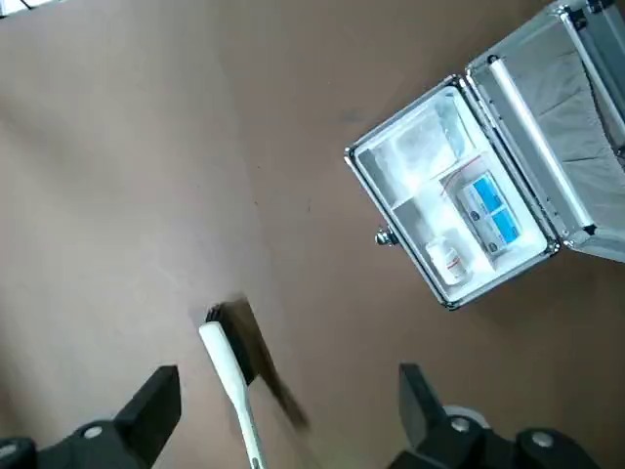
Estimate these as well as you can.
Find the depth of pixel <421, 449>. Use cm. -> 8.6
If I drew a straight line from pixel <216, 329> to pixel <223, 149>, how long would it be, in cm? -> 28.2
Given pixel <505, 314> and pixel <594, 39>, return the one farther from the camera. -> pixel <505, 314>
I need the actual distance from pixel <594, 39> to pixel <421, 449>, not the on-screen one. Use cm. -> 31.2
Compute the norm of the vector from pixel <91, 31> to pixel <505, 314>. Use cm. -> 77.4
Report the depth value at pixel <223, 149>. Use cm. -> 58.5
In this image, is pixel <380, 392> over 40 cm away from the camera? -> Yes
